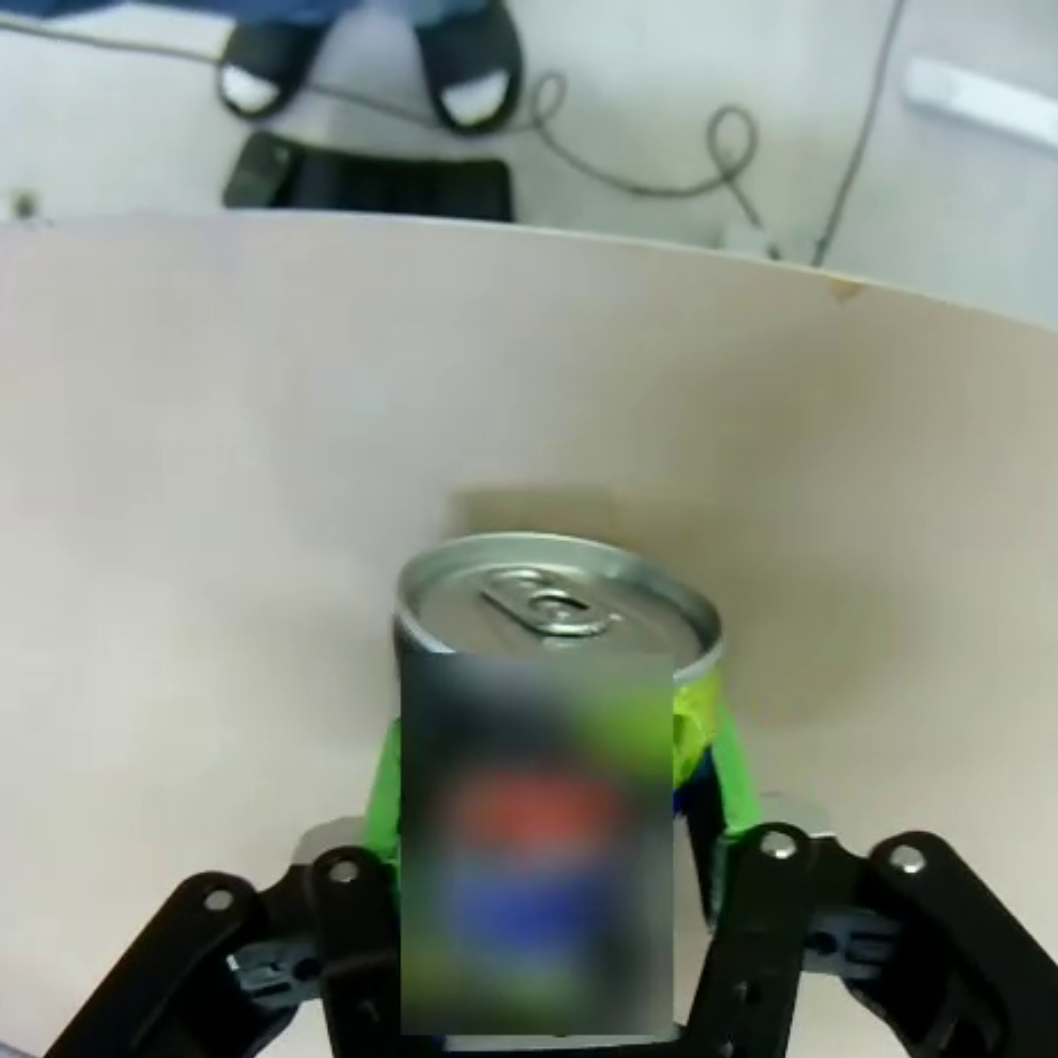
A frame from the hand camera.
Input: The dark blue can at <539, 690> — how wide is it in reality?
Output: 3.5 cm
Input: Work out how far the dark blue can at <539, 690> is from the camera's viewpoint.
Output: 10.7 cm
